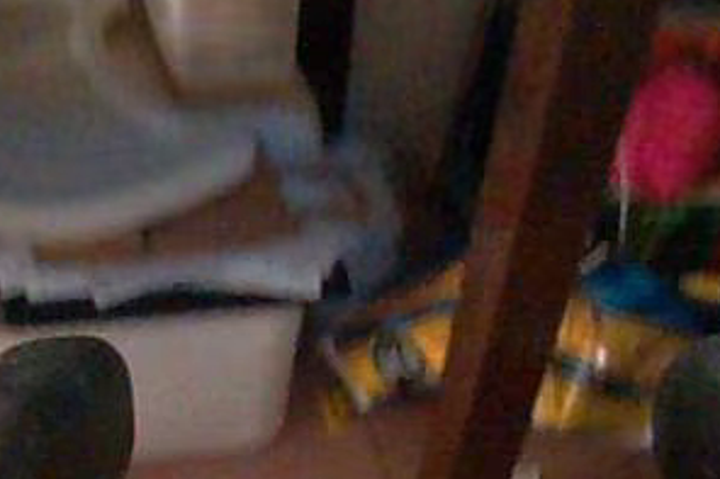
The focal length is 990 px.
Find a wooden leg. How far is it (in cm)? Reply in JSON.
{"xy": [585, 32], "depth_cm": 54.3}
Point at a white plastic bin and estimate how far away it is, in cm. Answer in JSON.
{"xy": [212, 373], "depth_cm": 94.9}
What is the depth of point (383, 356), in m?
1.02
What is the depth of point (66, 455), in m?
0.08
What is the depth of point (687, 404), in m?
0.10
